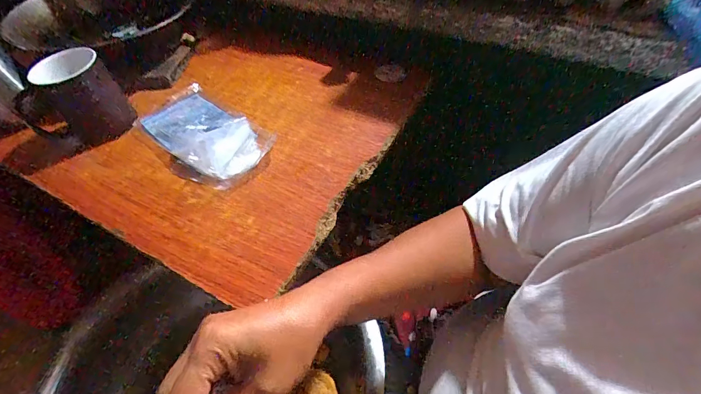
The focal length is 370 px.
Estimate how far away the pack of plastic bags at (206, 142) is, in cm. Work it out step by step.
Opposite edges: (156, 110), (249, 174)
Real size ~ 15.0 cm
Size in pixels = sqrt((249 - 156)**2 + (174 - 110)**2) = 113 px
Depth = focal length * real size / size in pixels = 370 * 15.0 / 113 = 49.1 cm
